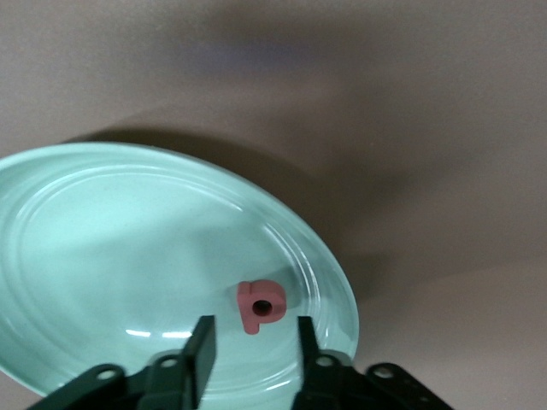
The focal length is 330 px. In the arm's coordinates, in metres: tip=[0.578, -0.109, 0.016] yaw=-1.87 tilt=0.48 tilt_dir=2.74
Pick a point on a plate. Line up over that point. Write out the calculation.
Plate: pixel (130, 241)
Going straight down, the gripper lands at: (256, 321)
Gap right in the picture: about -0.058 m
Gap up in the picture: about 0.044 m
Picture right, in the arm's axes = (cos(yaw), sin(yaw)) = (cos(-1.87), sin(-1.87)) = (-0.295, -0.956)
Picture up, in the arm's axes = (-sin(yaw), cos(yaw)) = (0.956, -0.295)
Move = gap right * picture right + gap up * picture up = -0.058 * (-0.295, -0.956) + 0.044 * (0.956, -0.295) = (0.059, 0.042) m
Goal = tip + move = (0.578, -0.109) + (0.059, 0.042) = (0.637, -0.067) m
Length of the move = sqrt(0.059^2 + 0.042^2) = 0.072 m
Already lined up (within 0.02 m)? 0.072 >= 0.02, so no
